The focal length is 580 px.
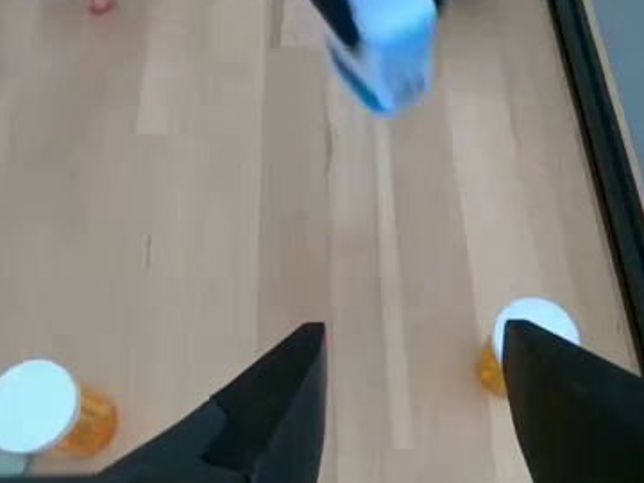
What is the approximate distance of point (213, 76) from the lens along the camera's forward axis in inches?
18.41

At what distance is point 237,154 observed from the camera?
435mm

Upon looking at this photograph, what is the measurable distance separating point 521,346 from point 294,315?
0.291m

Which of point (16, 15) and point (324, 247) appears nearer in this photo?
point (324, 247)

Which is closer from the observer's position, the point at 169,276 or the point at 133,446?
the point at 133,446

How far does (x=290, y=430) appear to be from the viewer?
7.5 cm

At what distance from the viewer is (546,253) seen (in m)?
0.389

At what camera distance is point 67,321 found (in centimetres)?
38.4

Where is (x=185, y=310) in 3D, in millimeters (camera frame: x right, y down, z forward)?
(-88, 45, 384)

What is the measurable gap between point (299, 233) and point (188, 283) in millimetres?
81

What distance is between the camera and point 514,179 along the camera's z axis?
0.416 metres

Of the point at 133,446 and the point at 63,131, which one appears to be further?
the point at 63,131

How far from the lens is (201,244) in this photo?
404mm

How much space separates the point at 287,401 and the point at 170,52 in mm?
457

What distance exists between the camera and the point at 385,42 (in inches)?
9.67

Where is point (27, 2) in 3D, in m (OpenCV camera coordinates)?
(-0.248, -0.202, 0.509)

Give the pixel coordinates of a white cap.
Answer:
[535,313]

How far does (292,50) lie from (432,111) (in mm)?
126
